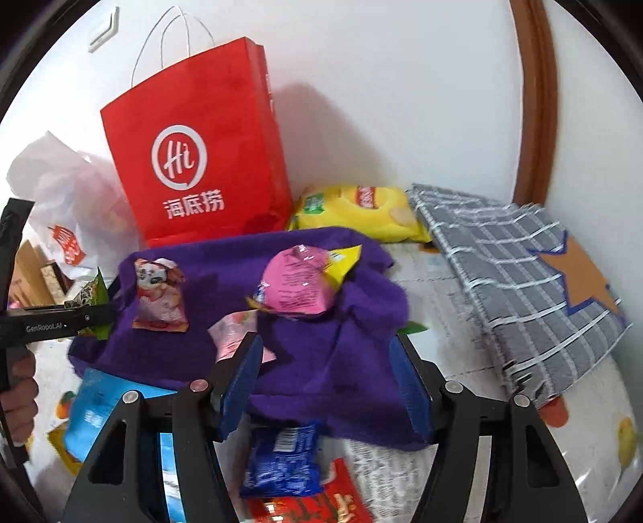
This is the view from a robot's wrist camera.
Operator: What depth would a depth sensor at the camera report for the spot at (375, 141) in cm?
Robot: Roughly 34.7 cm from the viewpoint.
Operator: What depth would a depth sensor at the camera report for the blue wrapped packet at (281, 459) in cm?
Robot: Roughly 11.5 cm from the viewpoint.
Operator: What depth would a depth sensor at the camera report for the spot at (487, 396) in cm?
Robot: Roughly 14.8 cm from the viewpoint.
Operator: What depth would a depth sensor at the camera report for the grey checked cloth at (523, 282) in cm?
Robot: Roughly 21.1 cm from the viewpoint.
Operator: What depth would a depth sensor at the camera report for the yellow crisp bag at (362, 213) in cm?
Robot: Roughly 31.2 cm from the viewpoint.
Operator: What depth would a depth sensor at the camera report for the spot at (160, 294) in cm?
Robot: Roughly 22.0 cm from the viewpoint.
